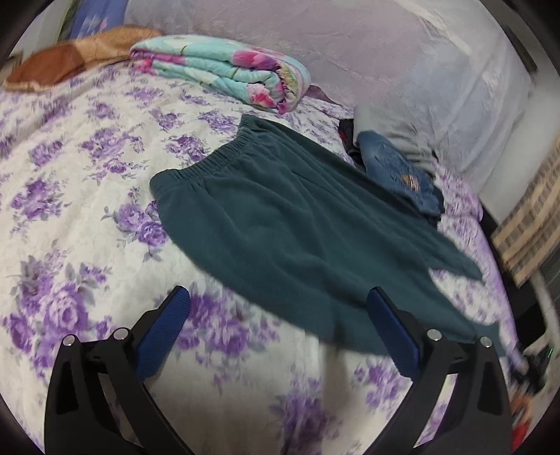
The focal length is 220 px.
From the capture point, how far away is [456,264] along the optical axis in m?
0.321

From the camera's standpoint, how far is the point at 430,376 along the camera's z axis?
1.62 inches

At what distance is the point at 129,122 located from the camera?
0.179 meters

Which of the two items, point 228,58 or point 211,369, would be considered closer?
point 211,369

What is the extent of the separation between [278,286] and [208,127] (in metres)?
0.213

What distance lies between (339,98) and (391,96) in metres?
0.209

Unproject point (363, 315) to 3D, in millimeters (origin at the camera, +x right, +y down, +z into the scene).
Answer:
(66, 66, 149)

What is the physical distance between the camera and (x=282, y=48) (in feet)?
1.905

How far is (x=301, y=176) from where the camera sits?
0.219m

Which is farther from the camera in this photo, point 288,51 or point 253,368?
point 288,51

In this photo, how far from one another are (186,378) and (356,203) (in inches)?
9.63

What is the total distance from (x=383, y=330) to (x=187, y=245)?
116mm

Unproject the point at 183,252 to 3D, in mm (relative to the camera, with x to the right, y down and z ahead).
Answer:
(-55, 13, 116)

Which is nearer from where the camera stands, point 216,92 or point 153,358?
point 153,358

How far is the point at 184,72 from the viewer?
0.337 metres

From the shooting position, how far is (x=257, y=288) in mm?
121

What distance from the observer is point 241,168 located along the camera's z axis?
0.596 ft
